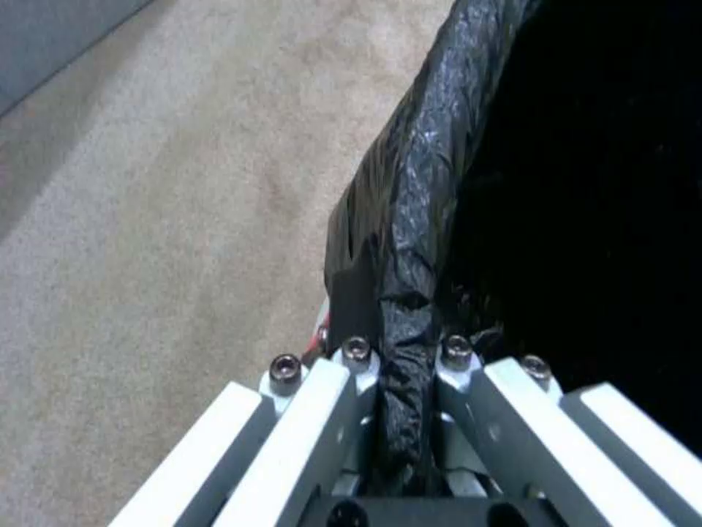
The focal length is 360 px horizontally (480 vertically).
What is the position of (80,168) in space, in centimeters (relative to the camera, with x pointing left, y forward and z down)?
(34.0, 44.4, -8.8)

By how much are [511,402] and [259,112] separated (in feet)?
1.656

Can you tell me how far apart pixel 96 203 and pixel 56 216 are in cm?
4.3

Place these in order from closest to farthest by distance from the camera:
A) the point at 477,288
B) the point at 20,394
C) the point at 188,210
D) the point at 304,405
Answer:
1. the point at 304,405
2. the point at 477,288
3. the point at 20,394
4. the point at 188,210

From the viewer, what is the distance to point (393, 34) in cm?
61.5

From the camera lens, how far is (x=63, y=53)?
0.481m

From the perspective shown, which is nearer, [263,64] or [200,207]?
[200,207]

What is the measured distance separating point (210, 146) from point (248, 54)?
0.148 m

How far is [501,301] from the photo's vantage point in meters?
0.273

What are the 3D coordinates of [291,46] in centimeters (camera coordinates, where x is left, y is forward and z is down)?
(9.6, 57.3, -26.1)

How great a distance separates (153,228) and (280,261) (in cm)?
15.5

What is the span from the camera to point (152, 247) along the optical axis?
1.369ft

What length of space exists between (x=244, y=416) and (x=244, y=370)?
323 mm

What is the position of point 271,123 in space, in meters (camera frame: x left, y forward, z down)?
(0.113, 0.509, -0.149)

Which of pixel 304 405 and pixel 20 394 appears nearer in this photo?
pixel 304 405

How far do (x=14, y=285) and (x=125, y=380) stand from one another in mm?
153

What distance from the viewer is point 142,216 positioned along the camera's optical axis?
43.1cm

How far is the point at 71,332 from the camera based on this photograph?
37.1 cm

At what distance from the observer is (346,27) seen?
607mm

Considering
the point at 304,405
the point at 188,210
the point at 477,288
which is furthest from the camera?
the point at 188,210

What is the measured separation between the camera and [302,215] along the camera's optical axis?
0.460 m

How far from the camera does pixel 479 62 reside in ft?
0.359

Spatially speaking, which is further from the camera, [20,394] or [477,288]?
[20,394]
